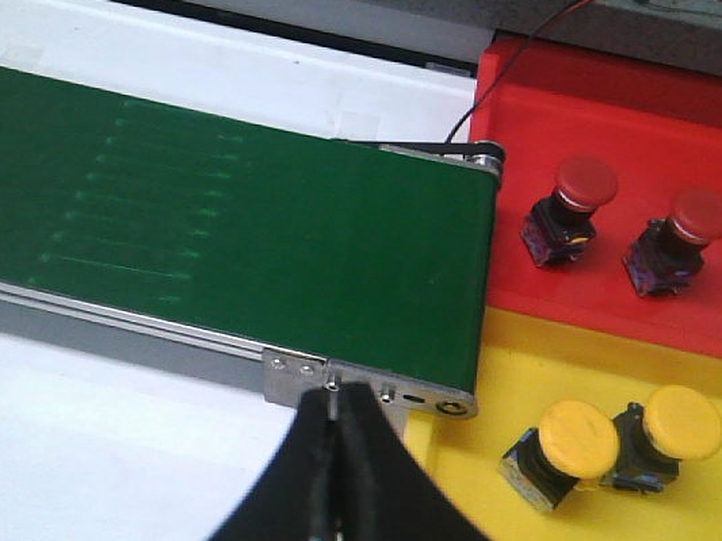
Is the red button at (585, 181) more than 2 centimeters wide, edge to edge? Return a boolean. True
